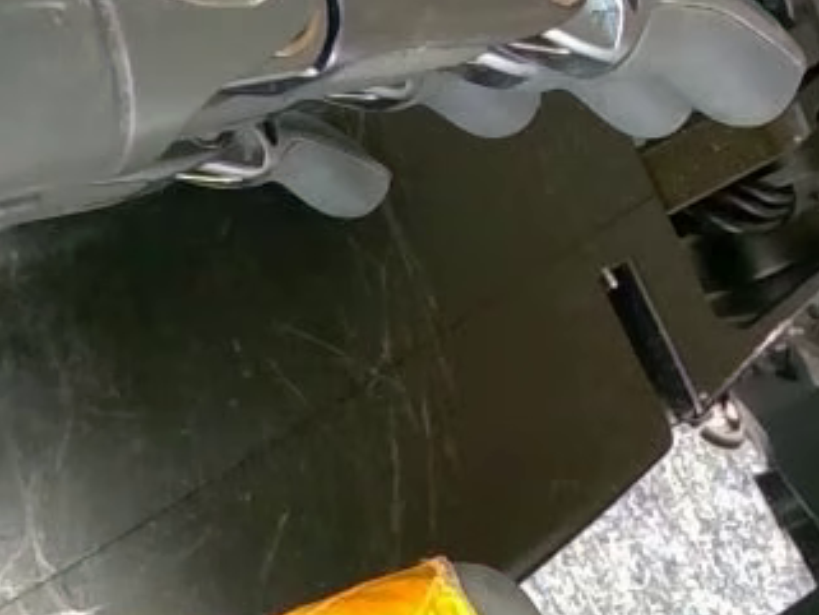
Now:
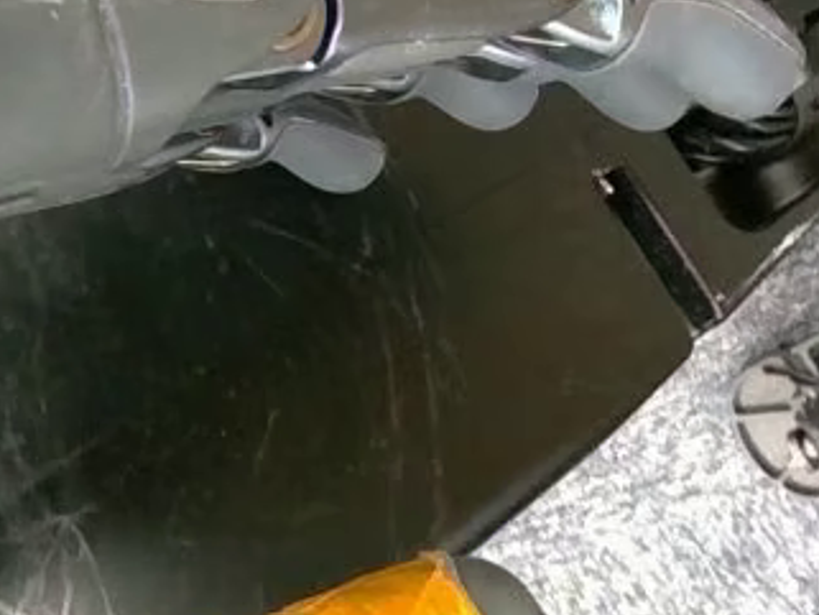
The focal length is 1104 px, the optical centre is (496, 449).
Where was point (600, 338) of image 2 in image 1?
[590, 434]
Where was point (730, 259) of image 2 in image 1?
[717, 354]
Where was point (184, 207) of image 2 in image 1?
[210, 306]
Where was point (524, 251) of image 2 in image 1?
[528, 349]
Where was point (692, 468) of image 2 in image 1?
hidden
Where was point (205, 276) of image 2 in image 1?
[225, 377]
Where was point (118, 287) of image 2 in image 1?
[140, 386]
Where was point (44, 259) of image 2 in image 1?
[69, 356]
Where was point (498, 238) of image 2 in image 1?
[506, 336]
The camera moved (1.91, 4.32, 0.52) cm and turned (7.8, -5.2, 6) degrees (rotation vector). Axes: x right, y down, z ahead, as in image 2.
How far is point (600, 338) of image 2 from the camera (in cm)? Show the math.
Same point in image 1: (590, 434)
Lens distortion: small
With the camera's turn undone = (590, 434) rotated by (-7.8, 5.2, -6) degrees = (699, 570)
Shift in y = 570 - 338 = 232 px
Pixels from centre = 570 - 449 = 121 px
Depth = (focal length · move down - pixels from centre · move ahead) / shift = (1104 · 4.32 - 121 · 0.52) / 232 = (4769.28 - 62.92) / 232 = 4706.36 / 232 = 20.3 cm
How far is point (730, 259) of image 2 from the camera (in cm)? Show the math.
Same point in image 1: (717, 354)
Lens distortion: small
With the camera's turn undone = (717, 354) rotated by (-7.8, 5.2, -6) degrees = (819, 476)
Shift in y = 476 - 259 = 217 px
Pixels from centre = 476 - 449 = 27 px
Depth = (focal length · move down - pixels from centre · move ahead) / shift = (1104 · 4.32 - 27 · 0.52) / 217 = (4769.28 - 14.04) / 217 = 4755.24 / 217 = 21.9 cm
